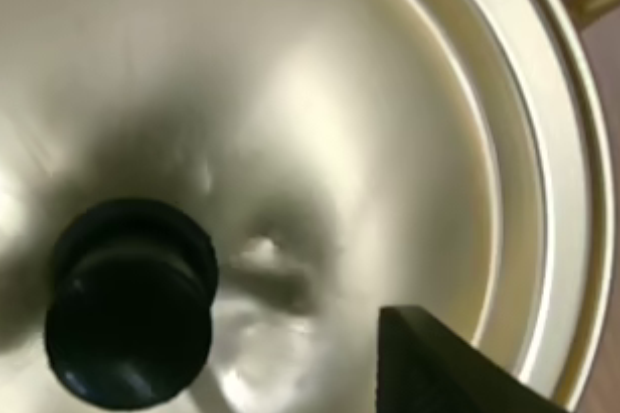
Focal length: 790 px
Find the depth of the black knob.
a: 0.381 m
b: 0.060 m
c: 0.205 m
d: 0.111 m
d
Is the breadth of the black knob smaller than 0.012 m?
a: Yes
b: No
b
